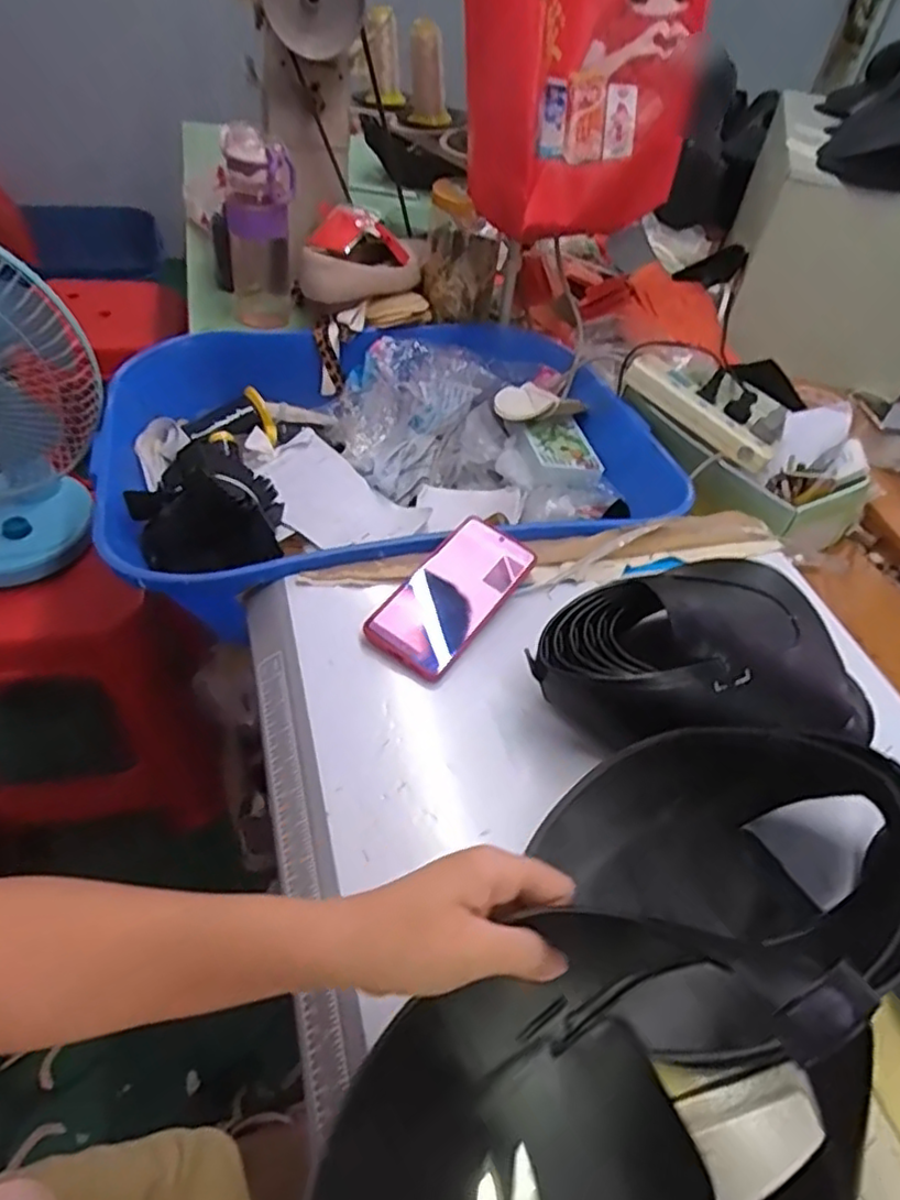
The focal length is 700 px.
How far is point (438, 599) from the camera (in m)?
0.602
